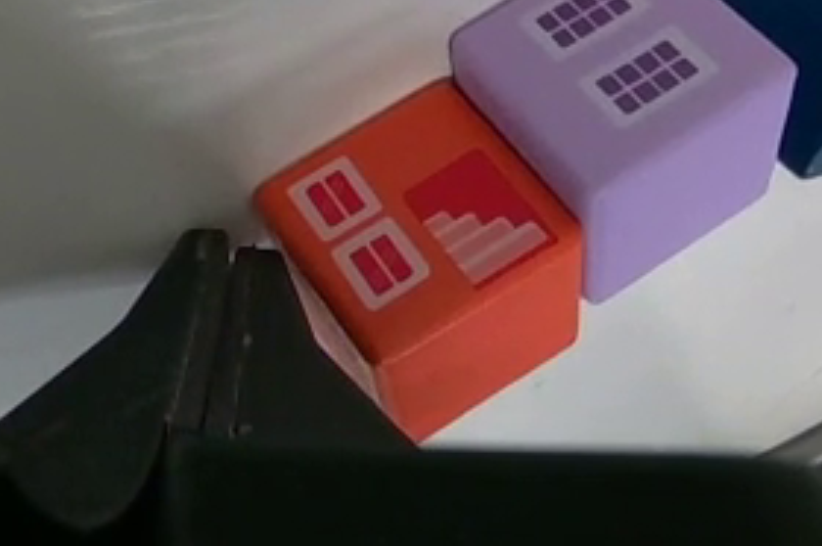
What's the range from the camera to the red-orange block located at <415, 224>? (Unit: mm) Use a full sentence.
The distance from the camera to the red-orange block located at <415, 224> is 138 millimetres.

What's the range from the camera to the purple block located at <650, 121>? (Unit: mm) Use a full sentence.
The distance from the camera to the purple block located at <650, 121> is 133 millimetres.

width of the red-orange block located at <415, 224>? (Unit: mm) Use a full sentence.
Width-wise, the red-orange block located at <415, 224> comes in at 29 millimetres.

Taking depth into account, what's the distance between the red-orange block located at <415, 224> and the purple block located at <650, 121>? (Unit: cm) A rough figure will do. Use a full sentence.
The Euclidean distance from the red-orange block located at <415, 224> to the purple block located at <650, 121> measures 3 centimetres.

